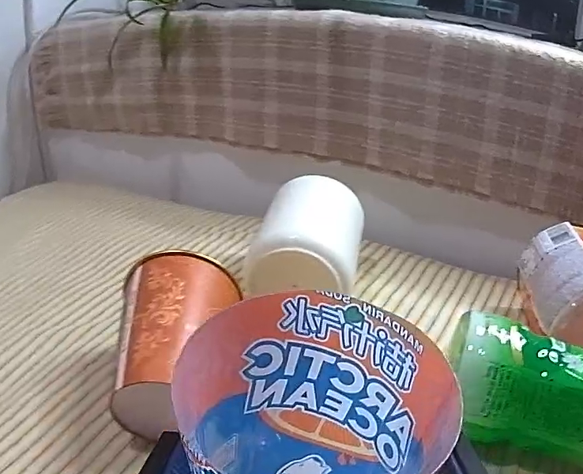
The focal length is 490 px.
Query: How far apart, point to point, are the surface at (460, 245) and the surface at (566, 163)?
Result: 0.118 m.
Query: How far apart, point to point, are the surface at (285, 246) and the surface at (329, 366)?
Result: 0.164 m.
Query: How far apart, point to point, are the surface at (520, 281) and the surface at (425, 400)?
Result: 0.244 m.
Query: Would you say the surface at (329, 366) is behind the surface at (460, 245), depth-wise, from the camera's view?
Result: Nope.
Query: Depth of the surface at (310, 167) from the viewer?
Result: 0.442 m.
